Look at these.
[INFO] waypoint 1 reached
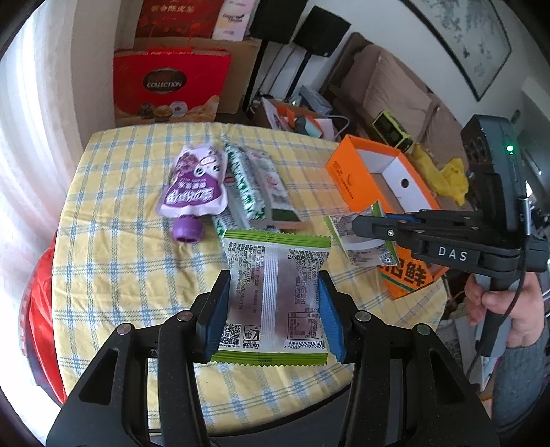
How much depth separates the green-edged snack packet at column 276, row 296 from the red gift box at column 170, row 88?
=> Just about 0.315 m.
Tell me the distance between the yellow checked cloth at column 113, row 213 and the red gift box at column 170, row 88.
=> Approximately 0.421 m.
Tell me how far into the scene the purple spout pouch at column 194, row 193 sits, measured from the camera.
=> 0.208 m from the camera.
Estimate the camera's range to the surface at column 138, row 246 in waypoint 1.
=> 0.178 m from the camera.
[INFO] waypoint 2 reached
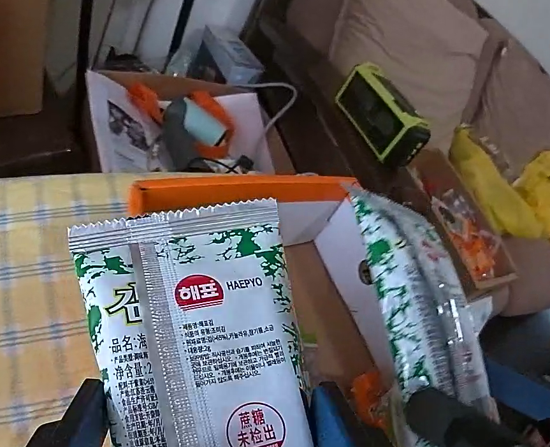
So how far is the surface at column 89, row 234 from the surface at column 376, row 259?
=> approx 0.111 m
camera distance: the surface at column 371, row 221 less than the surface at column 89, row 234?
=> no
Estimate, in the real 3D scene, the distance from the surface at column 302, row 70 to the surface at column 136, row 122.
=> ~0.323 m
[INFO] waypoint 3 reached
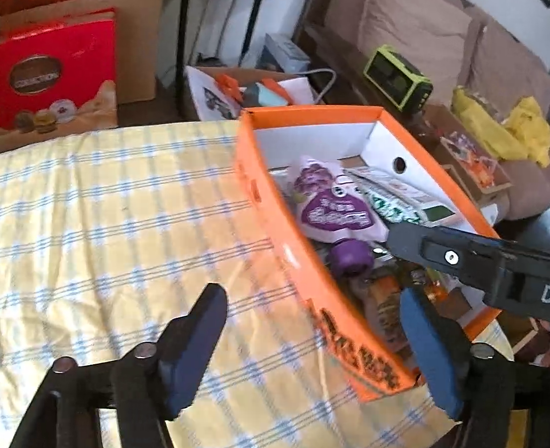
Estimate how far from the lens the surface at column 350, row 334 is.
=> 0.170 m from the camera.
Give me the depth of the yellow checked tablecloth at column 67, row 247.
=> It's roughly 0.213 m from the lens.
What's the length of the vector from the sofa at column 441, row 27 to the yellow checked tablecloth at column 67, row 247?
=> Straight line: 1.159 m.
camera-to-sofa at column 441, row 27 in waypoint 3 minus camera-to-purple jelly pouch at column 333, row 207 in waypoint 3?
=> The sofa at column 441, row 27 in waypoint 3 sits 0.546 m further back.
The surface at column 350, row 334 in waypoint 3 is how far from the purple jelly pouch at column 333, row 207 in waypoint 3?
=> Approximately 0.105 m.
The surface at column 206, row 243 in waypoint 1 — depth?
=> Around 0.206 m.
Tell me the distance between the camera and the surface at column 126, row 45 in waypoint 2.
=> Roughly 0.889 m.
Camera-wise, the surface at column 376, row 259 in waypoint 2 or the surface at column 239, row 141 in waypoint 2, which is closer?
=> Pretty sure it's the surface at column 376, row 259 in waypoint 2.
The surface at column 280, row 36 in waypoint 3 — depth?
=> Approximately 0.944 m.
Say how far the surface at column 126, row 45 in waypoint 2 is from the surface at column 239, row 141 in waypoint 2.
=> Roughly 0.464 m in a straight line.
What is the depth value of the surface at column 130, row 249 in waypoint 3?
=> 0.230 m.
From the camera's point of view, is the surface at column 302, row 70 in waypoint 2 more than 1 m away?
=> no
